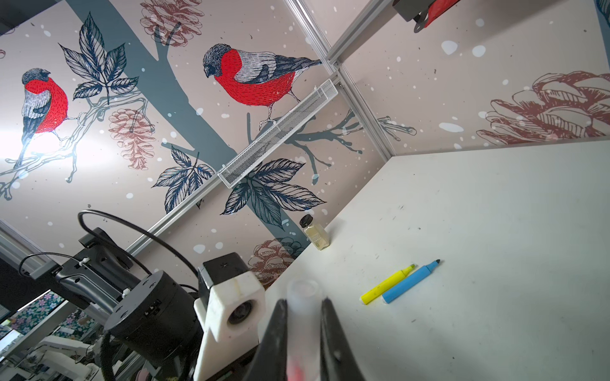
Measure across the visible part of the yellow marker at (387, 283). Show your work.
Physical span: about 12.0 cm
Opposite edges: (362, 301), (415, 265)
Span in the image = sqrt((415 - 362)^2 + (301 - 265)^2) = 64 px
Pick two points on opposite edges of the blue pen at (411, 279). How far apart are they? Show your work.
Physical span: about 11.9 cm
Opposite edges: (383, 300), (439, 260)
Span in the image = sqrt((439 - 383)^2 + (300 - 260)^2) = 69 px
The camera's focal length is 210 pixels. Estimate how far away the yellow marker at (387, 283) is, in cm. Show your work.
Distance from the camera = focal length * physical span / span in the image = 210 * 12.0 / 64 = 39.4 cm
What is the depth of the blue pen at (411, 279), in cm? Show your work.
Distance from the camera = focal length * physical span / span in the image = 210 * 11.9 / 69 = 36.2 cm
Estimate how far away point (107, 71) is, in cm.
59.9
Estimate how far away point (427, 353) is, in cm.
29.8
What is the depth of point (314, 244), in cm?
66.2
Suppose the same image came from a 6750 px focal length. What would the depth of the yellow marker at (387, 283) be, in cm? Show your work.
Distance from the camera = focal length * physical span / span in the image = 6750 * 12.0 / 64 = 1265.6 cm
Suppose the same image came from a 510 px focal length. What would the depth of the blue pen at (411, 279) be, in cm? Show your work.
Distance from the camera = focal length * physical span / span in the image = 510 * 11.9 / 69 = 88.0 cm
